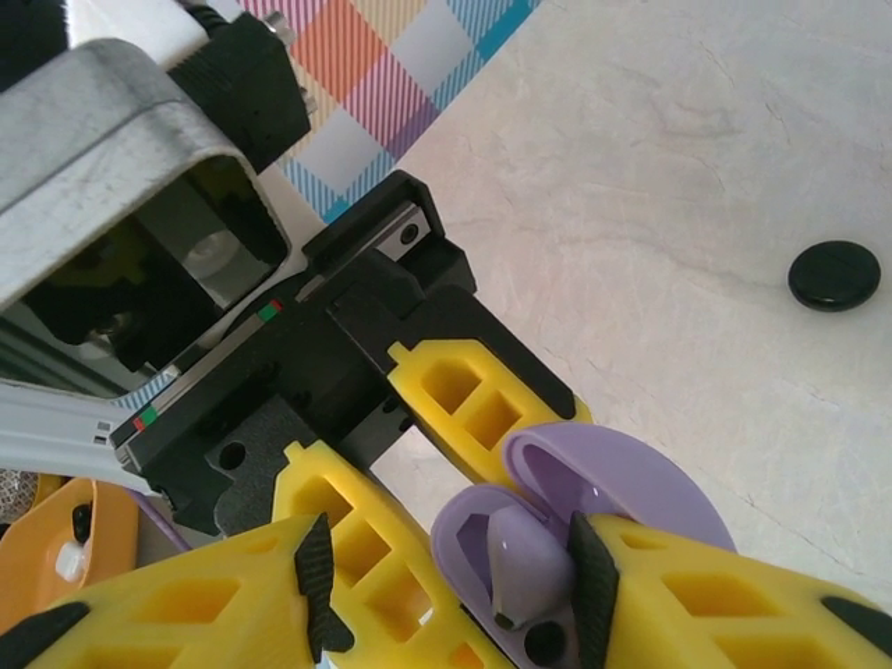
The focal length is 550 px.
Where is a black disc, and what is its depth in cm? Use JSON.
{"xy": [834, 275], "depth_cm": 35.2}
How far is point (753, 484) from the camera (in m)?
0.35
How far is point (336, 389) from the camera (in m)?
0.14
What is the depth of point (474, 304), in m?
0.12
